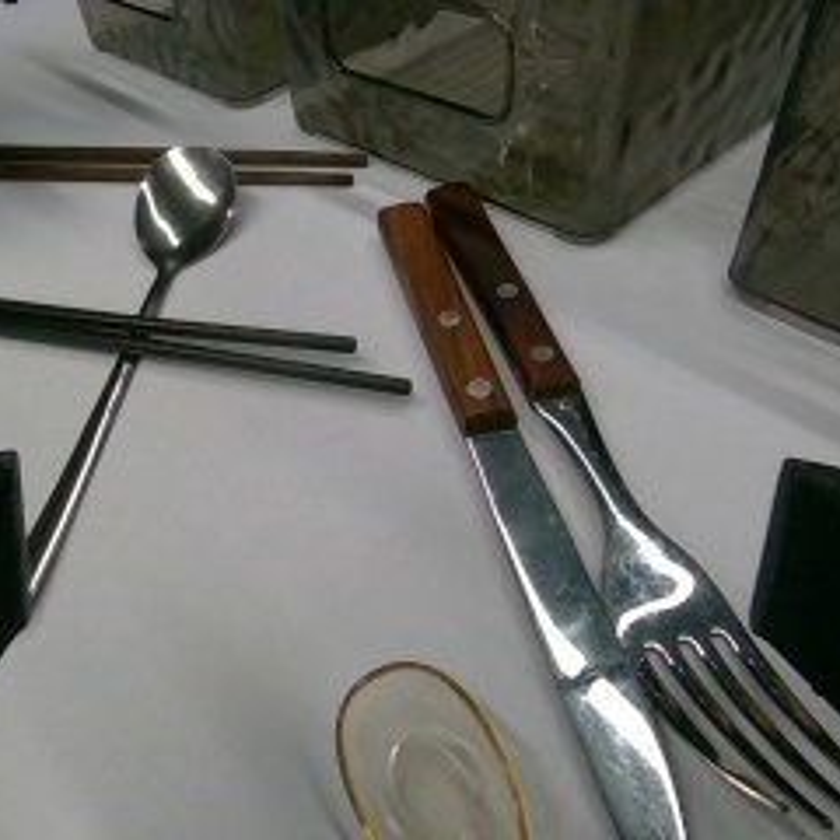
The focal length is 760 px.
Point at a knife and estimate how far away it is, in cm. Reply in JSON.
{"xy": [603, 694], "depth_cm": 13.7}
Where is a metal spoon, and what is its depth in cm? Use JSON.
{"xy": [183, 197], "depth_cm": 26.1}
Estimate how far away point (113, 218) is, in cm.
28.7
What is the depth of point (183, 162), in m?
0.265
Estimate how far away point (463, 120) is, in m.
0.240
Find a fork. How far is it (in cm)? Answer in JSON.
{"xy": [680, 628], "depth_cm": 14.3}
